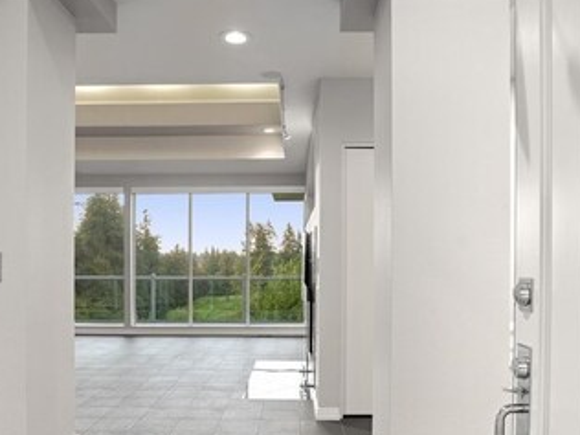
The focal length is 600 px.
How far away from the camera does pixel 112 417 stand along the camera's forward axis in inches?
188

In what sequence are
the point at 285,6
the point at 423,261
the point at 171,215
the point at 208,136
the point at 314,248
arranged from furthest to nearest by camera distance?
1. the point at 171,215
2. the point at 208,136
3. the point at 314,248
4. the point at 285,6
5. the point at 423,261

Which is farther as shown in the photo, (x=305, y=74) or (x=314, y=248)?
(x=314, y=248)

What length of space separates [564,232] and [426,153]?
190 cm

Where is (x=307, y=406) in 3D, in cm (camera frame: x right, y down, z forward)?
(15, 165, 515)

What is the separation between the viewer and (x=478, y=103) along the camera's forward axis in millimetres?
2687

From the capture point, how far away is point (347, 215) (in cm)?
479

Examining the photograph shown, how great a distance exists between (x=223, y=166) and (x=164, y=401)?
4396mm

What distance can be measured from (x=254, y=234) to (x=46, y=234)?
8376 mm

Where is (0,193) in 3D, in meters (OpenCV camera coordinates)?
(-1.27, -0.10, 2.69)

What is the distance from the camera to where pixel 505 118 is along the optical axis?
8.86 ft

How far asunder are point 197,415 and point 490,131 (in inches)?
132

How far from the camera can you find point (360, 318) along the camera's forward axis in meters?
4.74

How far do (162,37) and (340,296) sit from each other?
7.64 ft

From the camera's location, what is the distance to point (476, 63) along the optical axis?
106 inches

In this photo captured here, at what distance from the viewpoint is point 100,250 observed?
425 inches

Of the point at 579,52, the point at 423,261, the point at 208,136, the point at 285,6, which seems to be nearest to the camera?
the point at 579,52

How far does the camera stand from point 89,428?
4.44m

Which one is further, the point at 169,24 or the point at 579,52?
the point at 169,24

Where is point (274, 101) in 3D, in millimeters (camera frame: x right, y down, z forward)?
(-168, -1247, 6708)

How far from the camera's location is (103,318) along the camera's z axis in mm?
10684

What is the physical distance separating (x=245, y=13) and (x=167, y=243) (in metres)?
7.87

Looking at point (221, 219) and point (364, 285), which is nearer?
point (364, 285)
